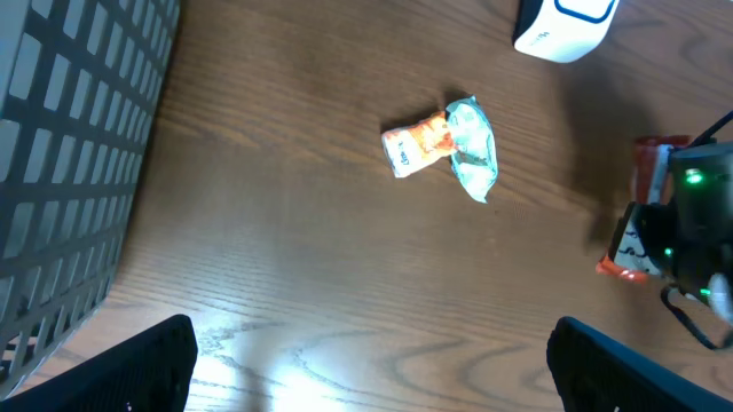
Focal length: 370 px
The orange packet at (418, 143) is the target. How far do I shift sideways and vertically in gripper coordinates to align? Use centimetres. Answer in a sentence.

To center the orange packet at (418, 143) on the tool axis, the gripper moves 5.3 centimetres right and 4.3 centimetres down.

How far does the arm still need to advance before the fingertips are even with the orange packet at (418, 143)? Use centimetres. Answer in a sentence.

Along where the gripper points, the separation between its tips and the orange packet at (418, 143) is 31.7 centimetres.

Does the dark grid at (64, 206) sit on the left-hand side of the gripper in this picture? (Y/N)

Y.

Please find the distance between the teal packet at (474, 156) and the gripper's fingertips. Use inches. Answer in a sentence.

The separation between the fingertips and the teal packet at (474, 156) measures 13.8 inches.

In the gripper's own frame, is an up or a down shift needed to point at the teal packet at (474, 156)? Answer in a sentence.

To aim directly at the teal packet at (474, 156), the end effector must shift, in its own frame, down.

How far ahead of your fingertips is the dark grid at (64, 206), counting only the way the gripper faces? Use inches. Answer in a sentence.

Projected onto the approach axis, the distance from the fingertips to the dark grid at (64, 206) comes to 4.6 inches.

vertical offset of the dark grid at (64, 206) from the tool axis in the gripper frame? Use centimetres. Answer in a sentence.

The TCP, moving up or down in the gripper's frame to center on the dark grid at (64, 206), needs to go 2.0 centimetres down.

